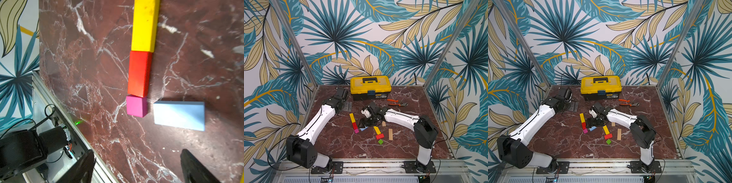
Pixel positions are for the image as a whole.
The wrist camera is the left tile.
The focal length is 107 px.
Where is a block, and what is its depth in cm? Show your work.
Position in the image: (179, 115)
Opposite edges: (153, 114), (204, 116)
Size in the image = sqrt((204 - 153)^2 + (116 - 114)^2) = 51 px
True size: about 6.0 cm
Depth = focal length * true size / size in the image = 107 * 6.0 / 51 = 12.6 cm
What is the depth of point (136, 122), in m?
0.191
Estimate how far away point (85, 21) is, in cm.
21.9
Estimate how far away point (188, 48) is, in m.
0.127
